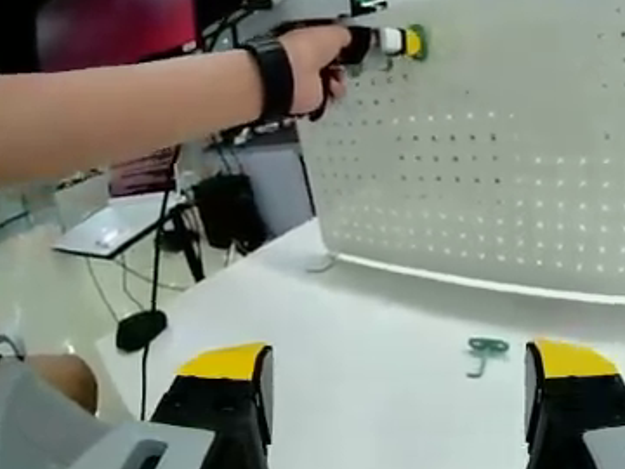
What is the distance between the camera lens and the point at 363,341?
0.43 m

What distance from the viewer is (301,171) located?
2.38 m

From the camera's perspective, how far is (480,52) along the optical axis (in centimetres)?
32.4

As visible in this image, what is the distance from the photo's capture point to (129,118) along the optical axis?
19.8cm

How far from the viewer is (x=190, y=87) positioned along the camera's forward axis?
0.683ft

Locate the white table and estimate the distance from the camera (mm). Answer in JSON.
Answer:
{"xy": [393, 336], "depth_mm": 420}

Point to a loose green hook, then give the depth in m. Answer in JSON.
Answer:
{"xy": [486, 351], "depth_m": 0.342}

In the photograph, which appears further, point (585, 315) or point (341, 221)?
point (341, 221)

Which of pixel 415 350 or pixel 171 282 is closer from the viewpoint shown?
pixel 415 350

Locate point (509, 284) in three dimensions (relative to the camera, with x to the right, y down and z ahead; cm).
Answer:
(24.8, 7.2, 42.3)

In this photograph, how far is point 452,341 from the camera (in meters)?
0.38

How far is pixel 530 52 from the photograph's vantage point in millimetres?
285

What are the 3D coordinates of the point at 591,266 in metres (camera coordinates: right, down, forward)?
(0.311, 0.050, 0.331)

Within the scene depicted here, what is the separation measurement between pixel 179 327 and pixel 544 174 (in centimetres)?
54.7

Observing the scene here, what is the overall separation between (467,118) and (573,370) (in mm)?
355

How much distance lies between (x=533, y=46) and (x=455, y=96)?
10.9 cm

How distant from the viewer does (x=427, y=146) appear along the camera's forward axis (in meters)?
0.42

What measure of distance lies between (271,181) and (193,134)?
2384 millimetres

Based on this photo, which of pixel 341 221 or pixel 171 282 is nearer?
pixel 341 221
